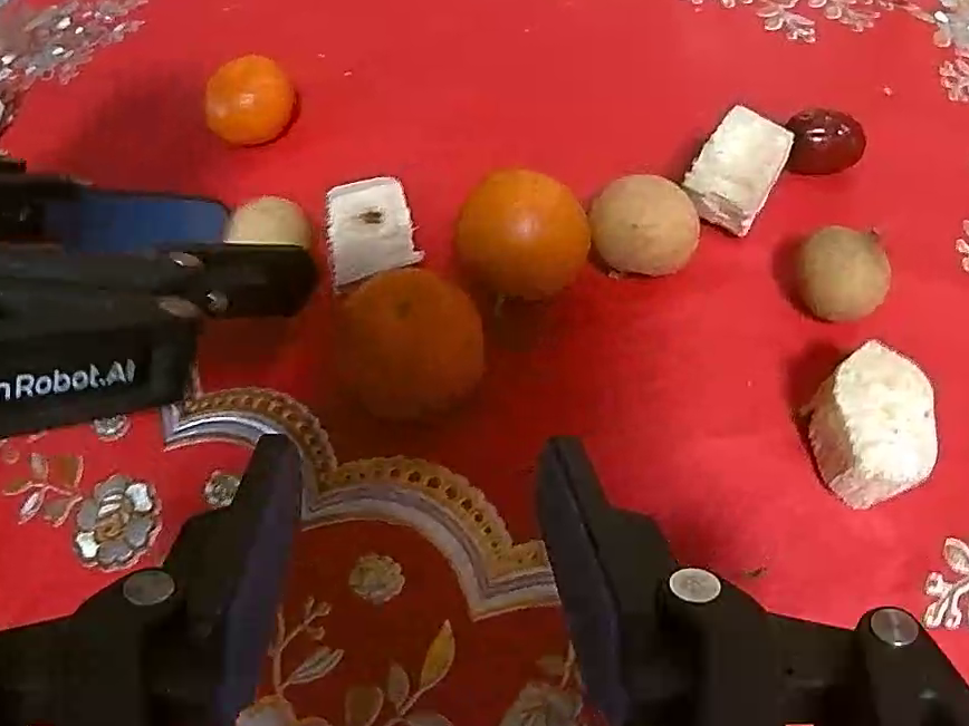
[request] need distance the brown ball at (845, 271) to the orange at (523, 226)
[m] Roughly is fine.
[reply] 0.08 m
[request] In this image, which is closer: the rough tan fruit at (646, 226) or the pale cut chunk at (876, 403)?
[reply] the pale cut chunk
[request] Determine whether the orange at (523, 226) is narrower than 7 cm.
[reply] yes
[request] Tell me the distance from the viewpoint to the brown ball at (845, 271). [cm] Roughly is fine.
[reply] 14 cm
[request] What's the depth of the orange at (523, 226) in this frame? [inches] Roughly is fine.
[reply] 6 in
